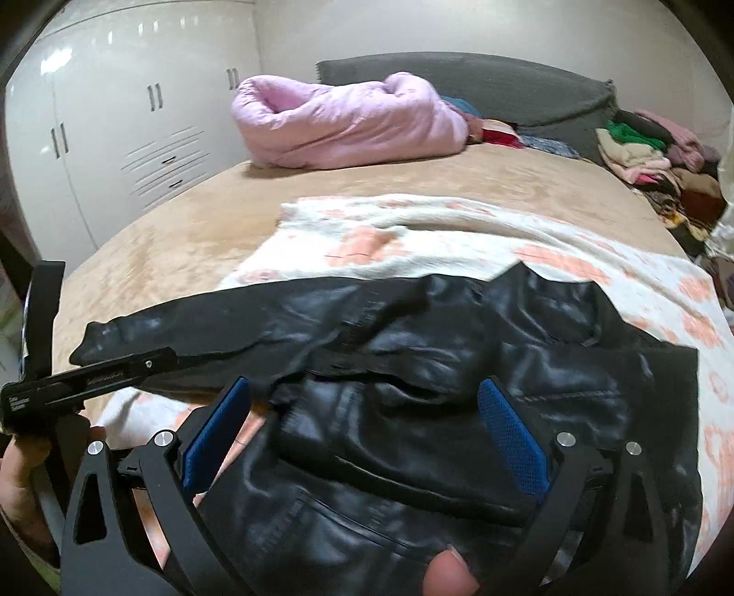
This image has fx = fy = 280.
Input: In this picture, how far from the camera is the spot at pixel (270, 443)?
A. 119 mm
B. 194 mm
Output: B.
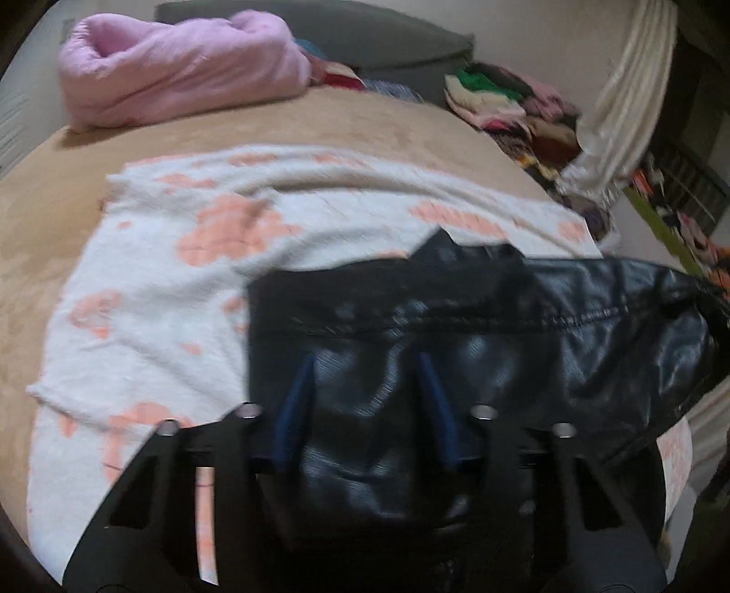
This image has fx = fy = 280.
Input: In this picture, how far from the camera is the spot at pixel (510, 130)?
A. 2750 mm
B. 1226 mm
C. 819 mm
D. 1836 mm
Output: B.
